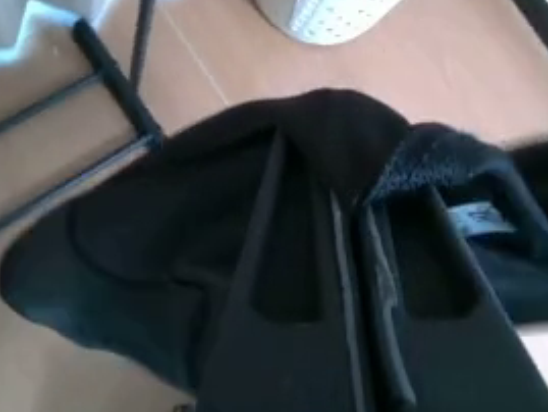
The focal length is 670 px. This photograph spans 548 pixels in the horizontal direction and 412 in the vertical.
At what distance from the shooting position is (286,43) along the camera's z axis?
1.515 m

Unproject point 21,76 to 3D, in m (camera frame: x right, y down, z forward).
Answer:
(-0.512, -0.266, 1.350)

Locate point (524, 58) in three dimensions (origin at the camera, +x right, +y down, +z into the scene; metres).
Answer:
(0.642, -0.381, 1.676)

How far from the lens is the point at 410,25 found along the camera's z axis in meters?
1.611

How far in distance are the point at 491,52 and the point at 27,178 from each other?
1.136m

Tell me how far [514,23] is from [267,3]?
0.689m

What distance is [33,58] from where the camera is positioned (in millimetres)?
1364

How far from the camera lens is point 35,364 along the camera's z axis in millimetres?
1243

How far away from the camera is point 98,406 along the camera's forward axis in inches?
49.43

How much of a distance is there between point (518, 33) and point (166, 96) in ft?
3.053

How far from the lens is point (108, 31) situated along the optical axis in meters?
1.418

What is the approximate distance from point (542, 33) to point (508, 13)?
10.3 centimetres

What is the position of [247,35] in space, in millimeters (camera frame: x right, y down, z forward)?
(-60, -389, 1495)

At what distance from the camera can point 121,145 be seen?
1364mm

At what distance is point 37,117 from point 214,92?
0.366m

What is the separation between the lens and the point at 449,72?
5.282 feet

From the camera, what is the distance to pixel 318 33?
144.5 centimetres

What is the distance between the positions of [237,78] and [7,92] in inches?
18.69
